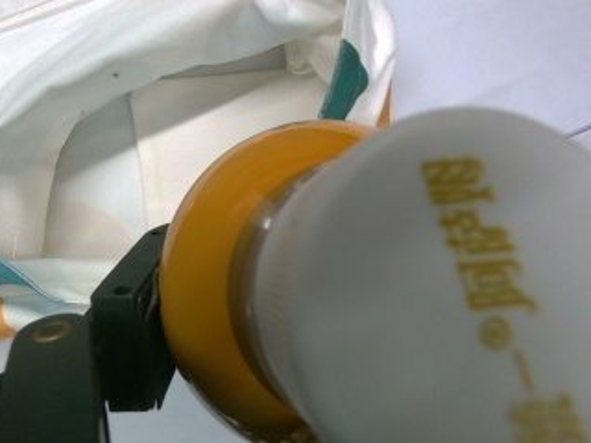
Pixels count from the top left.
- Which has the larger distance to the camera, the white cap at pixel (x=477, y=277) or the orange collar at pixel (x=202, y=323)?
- The orange collar
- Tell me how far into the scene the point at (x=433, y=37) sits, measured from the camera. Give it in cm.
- ~35 centimetres
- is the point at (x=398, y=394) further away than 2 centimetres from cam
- Yes
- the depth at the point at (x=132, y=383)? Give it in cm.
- ~8 centimetres
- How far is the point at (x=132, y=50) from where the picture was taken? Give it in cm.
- ~21 centimetres
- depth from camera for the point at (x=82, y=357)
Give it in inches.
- ~3 inches
